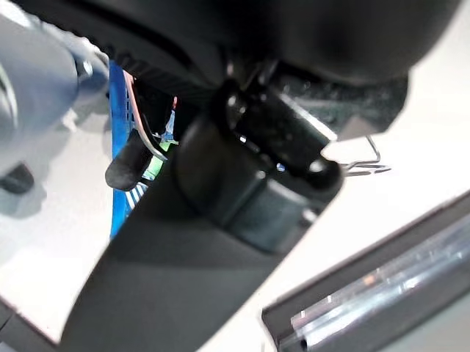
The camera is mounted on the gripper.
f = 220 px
measured depth of the surface at (108, 156): 39.4 cm
lens-to-surface at (390, 340) distance: 65.1 cm
the surface at (221, 337) depth: 68.0 cm
farther one between the surface at (379, 327) and the surface at (68, 132): the surface at (379, 327)
